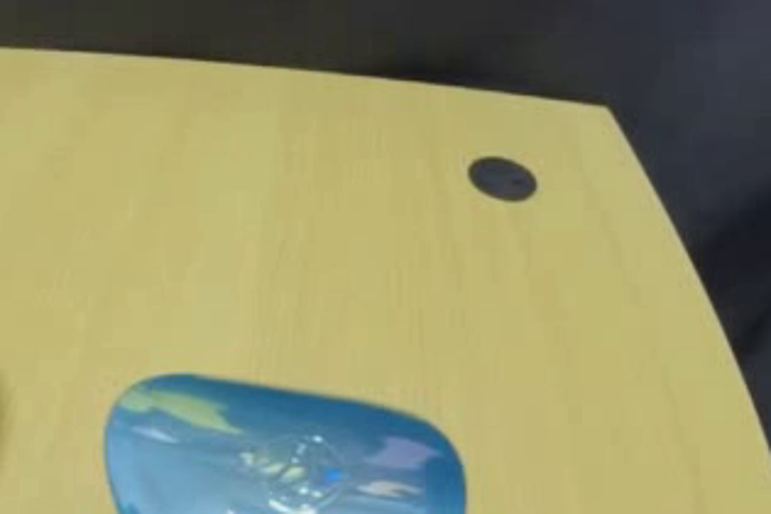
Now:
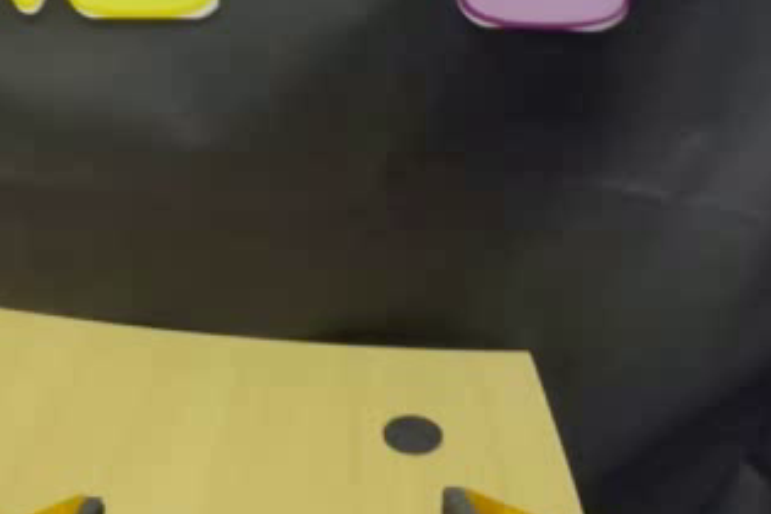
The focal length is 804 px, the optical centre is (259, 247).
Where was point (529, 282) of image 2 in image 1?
[616, 26]
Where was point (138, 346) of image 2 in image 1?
[163, 79]
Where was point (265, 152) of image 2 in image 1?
out of view
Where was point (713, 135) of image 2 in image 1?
out of view
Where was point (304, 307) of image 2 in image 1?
[361, 35]
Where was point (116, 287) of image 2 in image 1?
[139, 11]
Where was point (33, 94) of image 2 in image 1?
out of view
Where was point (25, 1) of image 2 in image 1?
out of view
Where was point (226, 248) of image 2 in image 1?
out of view
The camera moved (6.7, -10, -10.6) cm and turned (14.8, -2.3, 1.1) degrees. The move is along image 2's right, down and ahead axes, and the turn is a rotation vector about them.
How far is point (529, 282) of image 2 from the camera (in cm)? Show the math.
Same point in image 1: (616, 26)
Lens distortion: too large to triangulate
Depth by eye ~ 76.1 cm
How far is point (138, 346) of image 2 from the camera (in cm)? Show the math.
Same point in image 1: (163, 79)
Lens distortion: too large to triangulate
Depth by eye ~ 81.6 cm
